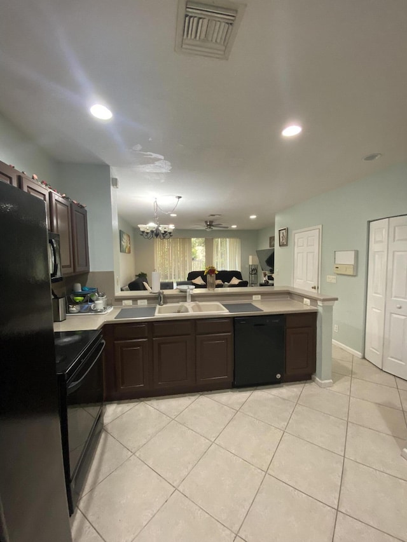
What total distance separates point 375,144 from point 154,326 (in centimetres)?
290

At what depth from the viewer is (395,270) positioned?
2598 mm

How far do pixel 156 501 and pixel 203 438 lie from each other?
0.54 m

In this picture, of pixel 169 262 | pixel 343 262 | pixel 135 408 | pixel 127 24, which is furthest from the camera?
pixel 169 262

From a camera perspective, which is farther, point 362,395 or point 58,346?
point 362,395

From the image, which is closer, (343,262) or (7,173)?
(7,173)

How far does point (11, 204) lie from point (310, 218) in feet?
14.6

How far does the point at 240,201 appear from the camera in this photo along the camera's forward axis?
4391 millimetres

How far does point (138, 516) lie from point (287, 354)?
1874 mm

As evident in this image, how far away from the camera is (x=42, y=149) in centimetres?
216

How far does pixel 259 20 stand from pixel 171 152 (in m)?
1.40

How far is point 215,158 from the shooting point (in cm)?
244

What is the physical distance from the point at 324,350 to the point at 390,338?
3.35 feet

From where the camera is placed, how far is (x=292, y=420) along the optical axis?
1934 millimetres

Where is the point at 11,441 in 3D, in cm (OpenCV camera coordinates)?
(-56, 50, 62)

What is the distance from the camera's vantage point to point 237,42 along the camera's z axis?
1.10 meters

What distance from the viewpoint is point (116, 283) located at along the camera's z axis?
2.71 meters

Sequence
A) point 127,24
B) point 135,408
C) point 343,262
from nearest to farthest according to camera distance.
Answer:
point 127,24 → point 135,408 → point 343,262

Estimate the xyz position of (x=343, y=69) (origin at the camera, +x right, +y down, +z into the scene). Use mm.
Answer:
(835, -1207, 1262)

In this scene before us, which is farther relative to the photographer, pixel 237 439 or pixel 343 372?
pixel 343 372

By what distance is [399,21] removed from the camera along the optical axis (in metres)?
1.02

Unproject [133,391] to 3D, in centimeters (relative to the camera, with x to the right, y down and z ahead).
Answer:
(-73, 125, 219)

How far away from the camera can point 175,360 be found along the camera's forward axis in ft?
7.34
